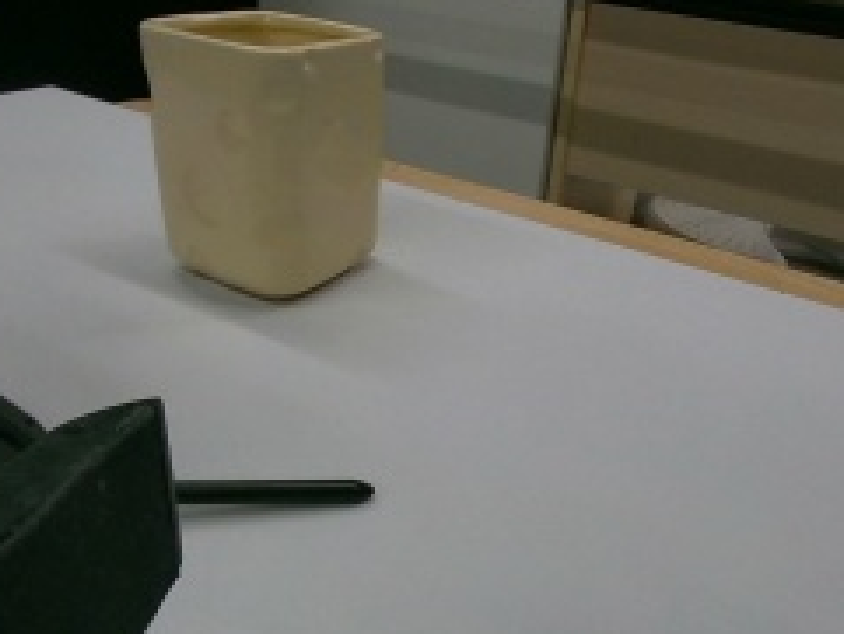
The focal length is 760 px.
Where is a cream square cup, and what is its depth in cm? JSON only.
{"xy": [267, 78], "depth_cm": 28.6}
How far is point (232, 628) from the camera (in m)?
0.193
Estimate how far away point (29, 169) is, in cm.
46.6
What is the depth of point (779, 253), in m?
1.846
